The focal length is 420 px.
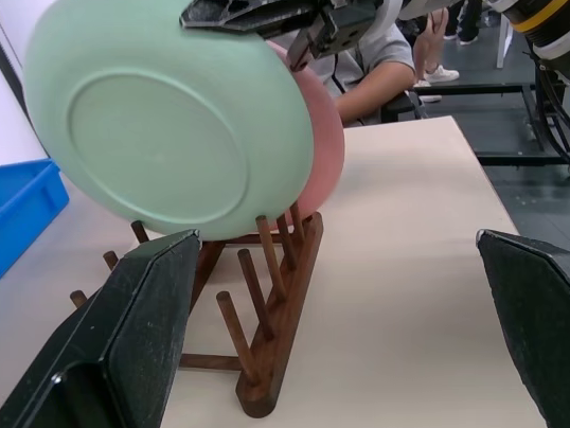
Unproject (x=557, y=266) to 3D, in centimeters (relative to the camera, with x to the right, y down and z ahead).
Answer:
(4.9, 0.9, 7.2)

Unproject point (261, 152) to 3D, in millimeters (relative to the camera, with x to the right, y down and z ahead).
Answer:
(-15, -39, 270)

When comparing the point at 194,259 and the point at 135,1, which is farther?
the point at 135,1

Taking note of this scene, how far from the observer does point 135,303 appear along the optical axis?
6.8cm

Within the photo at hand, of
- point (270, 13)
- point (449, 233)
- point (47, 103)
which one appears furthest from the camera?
point (449, 233)

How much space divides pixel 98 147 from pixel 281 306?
0.568 ft

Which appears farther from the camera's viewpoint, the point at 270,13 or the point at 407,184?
the point at 407,184

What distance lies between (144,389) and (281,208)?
240 mm

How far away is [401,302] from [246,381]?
13.0 centimetres

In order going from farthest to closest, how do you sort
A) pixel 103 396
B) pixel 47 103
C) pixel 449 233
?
pixel 449 233
pixel 47 103
pixel 103 396

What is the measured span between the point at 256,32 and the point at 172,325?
187mm

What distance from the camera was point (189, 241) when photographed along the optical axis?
3.84 inches

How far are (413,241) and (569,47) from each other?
188mm

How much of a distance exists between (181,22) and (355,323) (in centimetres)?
22.7

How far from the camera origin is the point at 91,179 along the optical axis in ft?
1.021

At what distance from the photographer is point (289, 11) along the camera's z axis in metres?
0.216

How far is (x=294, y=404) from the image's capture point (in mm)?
261

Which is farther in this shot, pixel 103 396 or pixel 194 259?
pixel 194 259

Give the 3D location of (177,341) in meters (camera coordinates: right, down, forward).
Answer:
(-0.022, 0.026, 0.085)

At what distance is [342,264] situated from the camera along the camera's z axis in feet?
1.203

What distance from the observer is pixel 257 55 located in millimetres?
228

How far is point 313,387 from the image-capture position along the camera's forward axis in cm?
26.9

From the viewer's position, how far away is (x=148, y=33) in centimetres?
22.4
